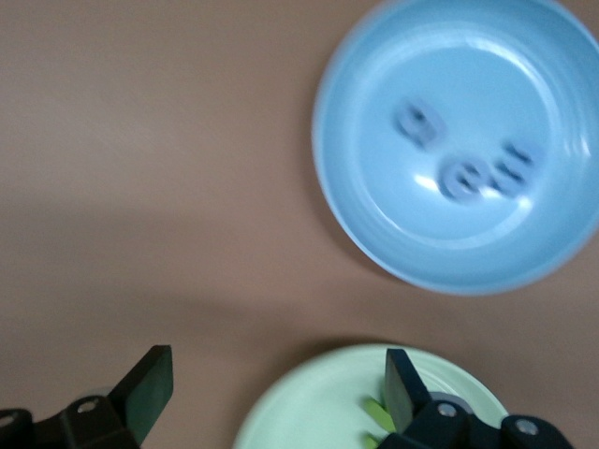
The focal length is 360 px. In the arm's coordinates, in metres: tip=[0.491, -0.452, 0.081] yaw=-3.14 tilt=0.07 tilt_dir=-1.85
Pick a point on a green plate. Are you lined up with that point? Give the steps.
Green plate: at (313, 409)
Spot straight below the gripper: (285, 312)
Gap right in the image ≈ 0.018 m
Gap up in the image ≈ -0.068 m
Image right, in the arm's axes = (cos(yaw), sin(yaw)) = (cos(-3.14), sin(-3.14)) = (-1.000, -0.002)
Image up, in the arm's axes = (-sin(yaw), cos(yaw)) = (0.002, -1.000)
Move = gap right × image right + gap up × image up = 0.018 × (-1.000, -0.002) + (-0.068) × (0.002, -1.000) = (-0.018, 0.068) m
Goal = tip + move = (0.491, -0.452) + (-0.018, 0.068) = (0.473, -0.384) m
Length of the move = √((-0.018)² + 0.068²) = 0.070 m
Lined up (within 0.02 m)? 0.070 ≥ 0.02, so no
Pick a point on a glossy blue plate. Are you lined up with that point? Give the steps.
Glossy blue plate: at (456, 128)
Spot straight below the gripper: (285, 312)
Gap right in the image ≈ 0.121 m
Gap up in the image ≈ 0.127 m
Image right, in the arm's axes = (cos(yaw), sin(yaw)) = (cos(-3.14), sin(-3.14)) = (-1.000, -0.002)
Image up, in the arm's axes = (-sin(yaw), cos(yaw)) = (0.002, -1.000)
Move = gap right × image right + gap up × image up = 0.121 × (-1.000, -0.002) + 0.127 × (0.002, -1.000) = (-0.121, -0.127) m
Goal = tip + move = (0.491, -0.452) + (-0.121, -0.127) = (0.370, -0.579) m
Length of the move = √((-0.121)² + (-0.127)²) = 0.175 m
Lined up (within 0.02 m)? 0.175 ≥ 0.02, so no
